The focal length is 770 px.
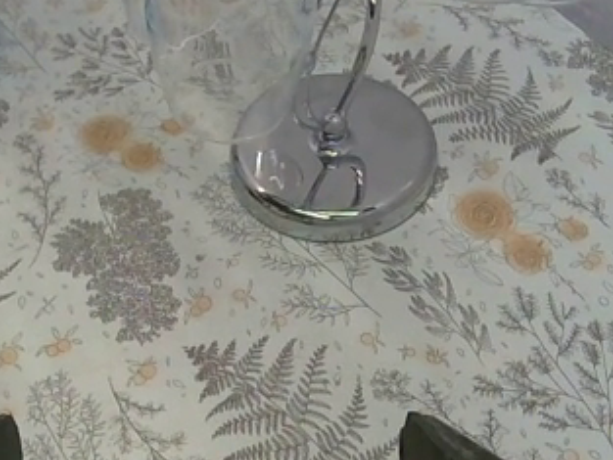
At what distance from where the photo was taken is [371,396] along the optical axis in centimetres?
46.3

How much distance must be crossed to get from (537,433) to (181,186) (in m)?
0.293

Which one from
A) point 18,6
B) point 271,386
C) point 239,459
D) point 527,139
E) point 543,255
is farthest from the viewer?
point 18,6

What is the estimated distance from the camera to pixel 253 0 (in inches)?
15.40

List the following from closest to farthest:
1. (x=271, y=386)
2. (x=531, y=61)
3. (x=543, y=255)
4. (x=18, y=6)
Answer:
(x=271, y=386), (x=543, y=255), (x=531, y=61), (x=18, y=6)

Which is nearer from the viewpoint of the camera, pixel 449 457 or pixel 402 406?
pixel 449 457

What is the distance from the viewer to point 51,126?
60.3cm

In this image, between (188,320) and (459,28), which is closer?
(188,320)

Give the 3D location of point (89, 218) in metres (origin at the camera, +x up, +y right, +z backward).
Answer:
(0.009, -0.156, -0.546)

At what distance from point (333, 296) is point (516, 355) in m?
0.118

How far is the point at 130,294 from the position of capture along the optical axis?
1.664ft

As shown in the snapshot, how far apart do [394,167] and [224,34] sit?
0.186 metres

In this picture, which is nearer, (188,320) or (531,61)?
(188,320)

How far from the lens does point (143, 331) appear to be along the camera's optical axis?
1.604 ft

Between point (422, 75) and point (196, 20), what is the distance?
0.275 m

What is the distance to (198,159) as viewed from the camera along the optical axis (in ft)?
1.900

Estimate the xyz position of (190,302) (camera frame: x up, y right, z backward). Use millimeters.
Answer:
(-48, -76, -503)

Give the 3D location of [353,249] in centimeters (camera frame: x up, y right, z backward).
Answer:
(-1.4, 3.1, -52.9)

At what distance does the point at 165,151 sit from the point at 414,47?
0.714 feet

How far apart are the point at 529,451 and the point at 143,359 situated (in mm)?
237

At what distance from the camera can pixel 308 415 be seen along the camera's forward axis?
1.490ft

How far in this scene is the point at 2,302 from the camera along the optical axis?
503 millimetres

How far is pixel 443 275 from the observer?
516 millimetres
